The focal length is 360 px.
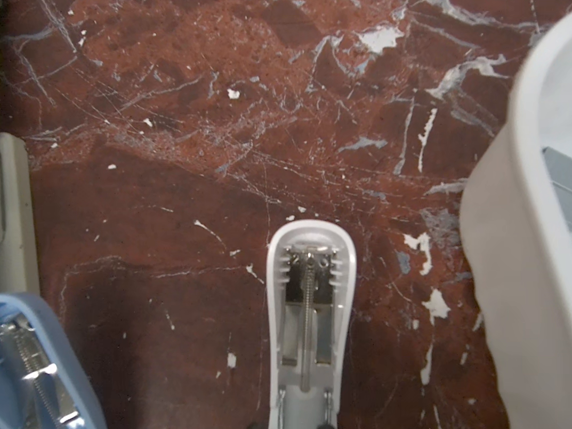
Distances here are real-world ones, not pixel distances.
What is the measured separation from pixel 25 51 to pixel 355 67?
167 millimetres

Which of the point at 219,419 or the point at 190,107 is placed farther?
the point at 190,107

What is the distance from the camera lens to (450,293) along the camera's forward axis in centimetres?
14.3

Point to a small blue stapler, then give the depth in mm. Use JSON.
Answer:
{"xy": [9, 355], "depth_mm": 114}

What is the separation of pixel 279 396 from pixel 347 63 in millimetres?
146

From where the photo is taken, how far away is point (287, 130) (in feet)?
0.56

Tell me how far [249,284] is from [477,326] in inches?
3.59

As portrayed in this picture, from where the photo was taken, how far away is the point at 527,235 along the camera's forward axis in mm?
92

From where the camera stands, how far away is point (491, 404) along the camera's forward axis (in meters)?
0.13

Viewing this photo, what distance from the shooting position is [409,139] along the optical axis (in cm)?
16.6

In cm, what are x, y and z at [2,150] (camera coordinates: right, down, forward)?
(-12.4, -2.6, 15.9)

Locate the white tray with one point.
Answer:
(523,300)

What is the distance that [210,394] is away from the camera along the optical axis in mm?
133

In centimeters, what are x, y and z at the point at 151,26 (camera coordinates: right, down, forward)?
(-7.0, -9.0, 19.2)

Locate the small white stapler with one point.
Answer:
(310, 311)

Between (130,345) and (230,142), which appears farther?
(230,142)

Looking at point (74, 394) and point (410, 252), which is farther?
point (410, 252)

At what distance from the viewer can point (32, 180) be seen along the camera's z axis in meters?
0.16

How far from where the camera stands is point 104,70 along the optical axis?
0.18 meters

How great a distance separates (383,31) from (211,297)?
0.15m
